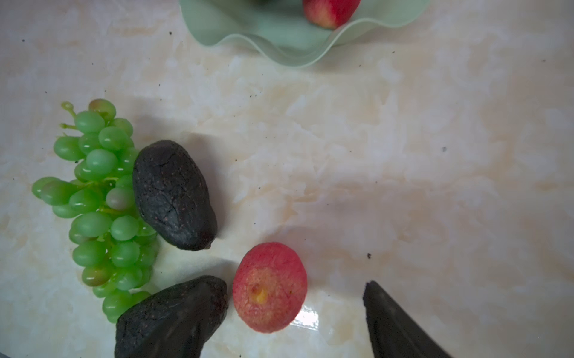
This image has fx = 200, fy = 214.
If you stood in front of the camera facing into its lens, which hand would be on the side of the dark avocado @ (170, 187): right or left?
right
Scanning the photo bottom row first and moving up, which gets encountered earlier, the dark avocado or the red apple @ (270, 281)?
the red apple
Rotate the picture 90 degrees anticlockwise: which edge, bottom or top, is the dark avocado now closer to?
bottom
